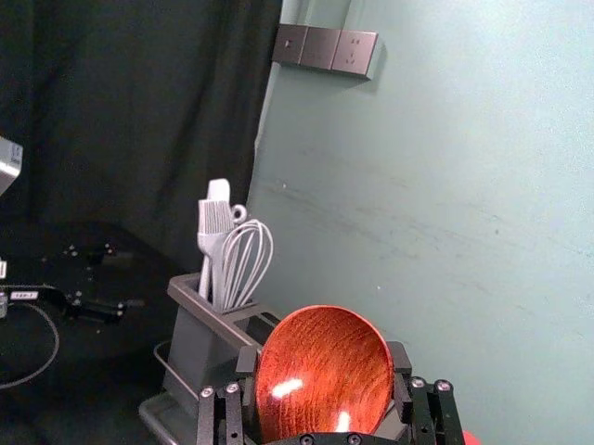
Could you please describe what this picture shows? A gripper holds a shiny reddish-brown bowl in front of a grey holder of white kitchen utensils, with a pale wall and black fabric behind.
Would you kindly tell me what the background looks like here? A pale blue-green wall and black fabric.
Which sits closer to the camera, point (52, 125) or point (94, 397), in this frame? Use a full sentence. Between point (52, 125) and point (94, 397), the one that comes first in depth is point (94, 397).
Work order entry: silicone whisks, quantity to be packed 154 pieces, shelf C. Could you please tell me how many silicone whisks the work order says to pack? The work order says to pack 154 pieces.
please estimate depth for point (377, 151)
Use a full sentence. The z-distance from the camera to point (377, 151) is 0.81 m.
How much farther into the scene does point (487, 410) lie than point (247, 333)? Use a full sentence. The extra depth of point (487, 410) over point (247, 333) is 0.42 m.
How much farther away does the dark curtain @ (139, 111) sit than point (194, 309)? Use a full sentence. The depth of the dark curtain @ (139, 111) exceeds that of point (194, 309) by 0.49 m.
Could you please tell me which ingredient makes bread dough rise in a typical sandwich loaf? Yeast.
